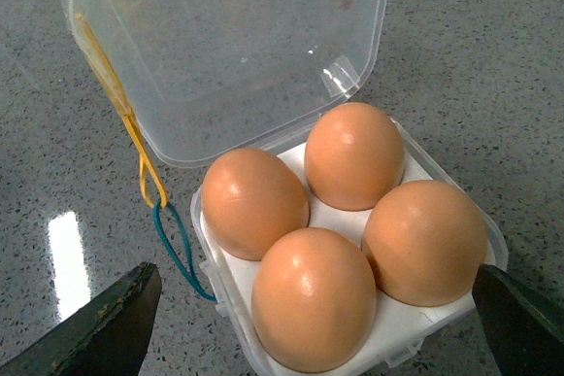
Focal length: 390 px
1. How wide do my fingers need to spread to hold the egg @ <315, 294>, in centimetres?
4.0 cm
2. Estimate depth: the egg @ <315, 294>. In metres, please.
0.112 m
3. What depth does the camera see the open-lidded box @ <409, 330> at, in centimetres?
12.4 cm
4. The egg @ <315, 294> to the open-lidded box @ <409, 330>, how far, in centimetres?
3.6 cm
